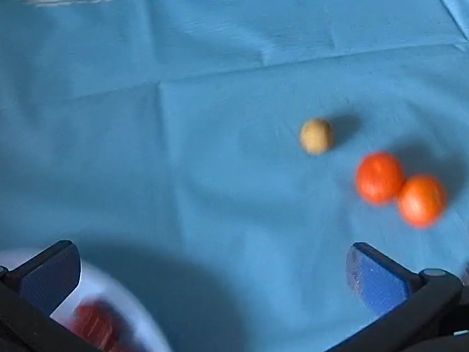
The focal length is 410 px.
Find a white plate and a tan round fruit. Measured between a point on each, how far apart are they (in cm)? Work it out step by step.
White plate: pixel (94, 284), depth ≈ 23.2 cm
Tan round fruit: pixel (317, 137), depth ≈ 28.9 cm
Gap in the image plane ≈ 17.2 cm
Depth gap = 28.9 − 23.2 = 5.7 cm
Straight-line distance = √(gap in the image plane² + depth gap²) = √(17.2² + 5.7²) = 18.1 cm
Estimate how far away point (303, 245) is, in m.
0.269
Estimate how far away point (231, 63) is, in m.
0.337
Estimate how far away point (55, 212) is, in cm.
27.6
